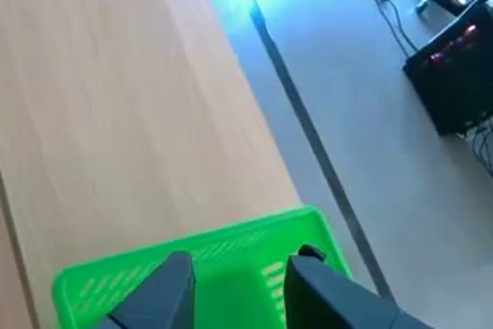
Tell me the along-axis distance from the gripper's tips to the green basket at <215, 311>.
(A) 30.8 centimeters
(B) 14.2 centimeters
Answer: B
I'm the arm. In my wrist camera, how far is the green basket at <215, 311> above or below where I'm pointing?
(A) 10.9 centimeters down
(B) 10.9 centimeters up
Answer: A
